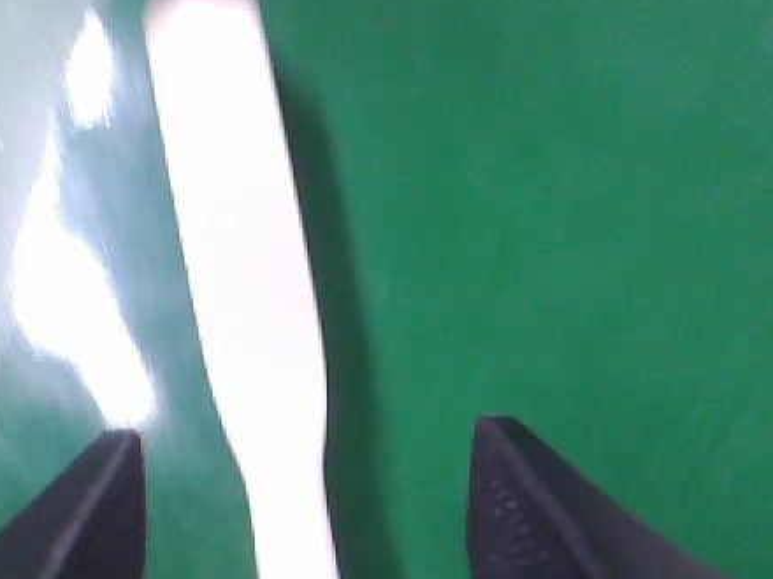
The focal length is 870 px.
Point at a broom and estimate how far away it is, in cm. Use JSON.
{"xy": [238, 281], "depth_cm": 26.8}
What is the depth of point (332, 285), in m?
0.321
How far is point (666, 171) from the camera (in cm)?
32.1
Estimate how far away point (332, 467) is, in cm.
31.3
